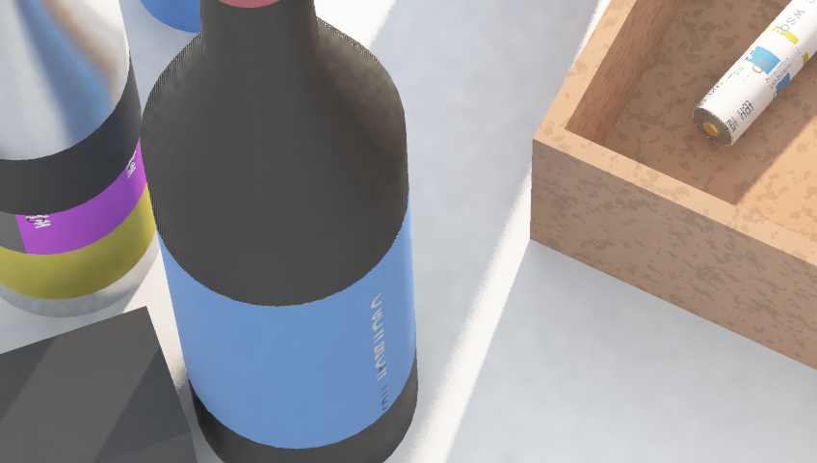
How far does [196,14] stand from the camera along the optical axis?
3.709ft

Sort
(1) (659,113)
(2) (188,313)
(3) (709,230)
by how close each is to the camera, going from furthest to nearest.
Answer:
1. (1) (659,113)
2. (3) (709,230)
3. (2) (188,313)

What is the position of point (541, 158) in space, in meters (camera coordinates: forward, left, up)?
(1.051, -0.043, 0.024)

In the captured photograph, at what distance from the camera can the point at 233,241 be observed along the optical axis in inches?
35.49

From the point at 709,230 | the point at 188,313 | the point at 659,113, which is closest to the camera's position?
the point at 188,313

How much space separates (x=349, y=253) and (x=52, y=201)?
141 millimetres

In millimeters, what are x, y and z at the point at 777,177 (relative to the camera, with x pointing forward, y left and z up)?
(1114, -128, 18)

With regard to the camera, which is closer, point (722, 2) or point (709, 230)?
point (709, 230)

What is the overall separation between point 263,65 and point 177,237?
0.289 feet

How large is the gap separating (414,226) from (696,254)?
0.356 feet

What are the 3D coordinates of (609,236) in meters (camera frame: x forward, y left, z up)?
(1.076, -0.067, -0.002)

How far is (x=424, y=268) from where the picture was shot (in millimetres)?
1105

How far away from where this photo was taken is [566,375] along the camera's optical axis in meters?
1.086

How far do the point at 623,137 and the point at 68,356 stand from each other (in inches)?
8.41

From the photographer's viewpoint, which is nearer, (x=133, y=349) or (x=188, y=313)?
(x=188, y=313)

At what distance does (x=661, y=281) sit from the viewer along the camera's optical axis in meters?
1.086

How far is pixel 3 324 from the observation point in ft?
3.606

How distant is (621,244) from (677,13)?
0.108 metres

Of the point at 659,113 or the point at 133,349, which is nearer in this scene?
the point at 133,349

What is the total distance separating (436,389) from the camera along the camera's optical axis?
1085mm

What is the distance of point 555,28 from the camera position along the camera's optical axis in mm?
1144

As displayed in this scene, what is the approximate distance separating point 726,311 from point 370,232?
202 mm

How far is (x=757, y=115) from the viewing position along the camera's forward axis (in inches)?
43.85
